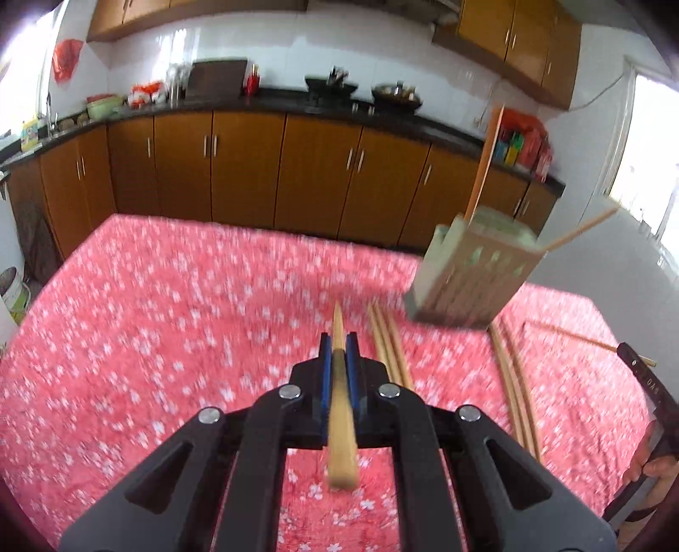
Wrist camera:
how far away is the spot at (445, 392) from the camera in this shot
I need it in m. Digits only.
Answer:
0.230
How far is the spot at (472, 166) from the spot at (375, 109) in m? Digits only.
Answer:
0.629
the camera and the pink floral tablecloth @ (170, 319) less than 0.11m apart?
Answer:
No
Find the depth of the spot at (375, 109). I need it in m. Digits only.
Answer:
1.220
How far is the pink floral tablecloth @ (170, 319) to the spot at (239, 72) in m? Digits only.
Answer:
1.710
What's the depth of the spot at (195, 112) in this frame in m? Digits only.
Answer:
0.939
